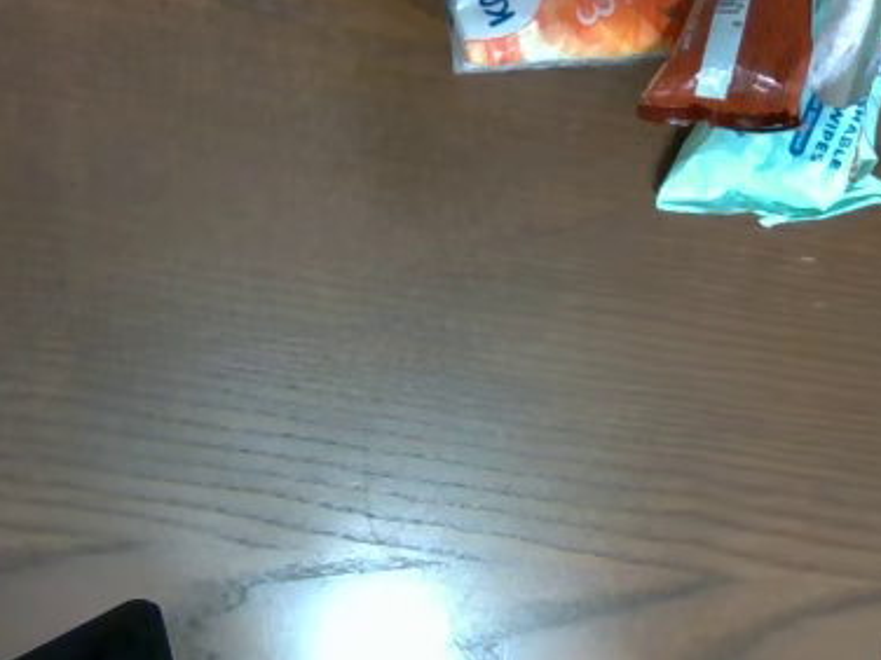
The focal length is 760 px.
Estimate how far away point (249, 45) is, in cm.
24.2
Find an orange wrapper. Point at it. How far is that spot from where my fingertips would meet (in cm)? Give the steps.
Where the fingertips would meet: at (519, 649), depth: about 9.5 cm
Orange wrapper: at (549, 12), depth: about 22.1 cm
Ahead = object depth - fingertip depth = 22.1 - 9.5 = 12.6 cm
Right of the fingertips: about 0.8 cm
Down from the fingertips: about -14.1 cm
Total distance = sqrt(ahead^2 + right^2 + down^2) = sqrt(12.6^2 + 0.8^2 + (-14.1)^2) = 18.9 cm
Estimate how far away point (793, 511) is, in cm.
30.2
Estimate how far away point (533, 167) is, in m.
0.26
